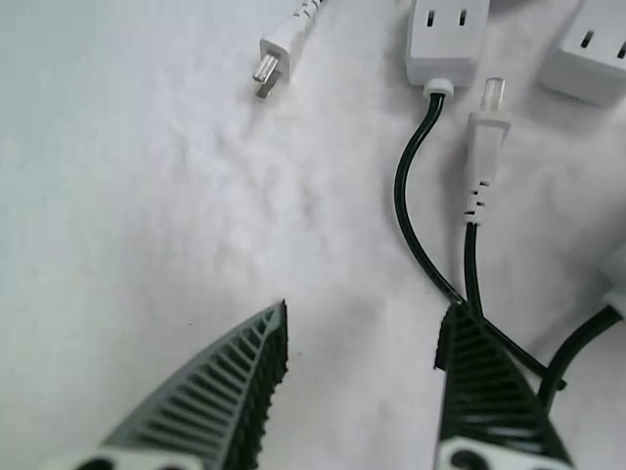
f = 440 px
Pick the nearer of the loose plug @ [284, 43] and the tabletop @ [116, 176].
the loose plug

Which is nearer in depth, the surface at [402, 209] or the surface at [358, 54]?
the surface at [402, 209]

Need the closer of the surface at [61, 45] and the surface at [515, 284] to the camera.
the surface at [515, 284]

Depth-wise, the surface at [83, 314] or the surface at [389, 386]: which comes first?
the surface at [389, 386]

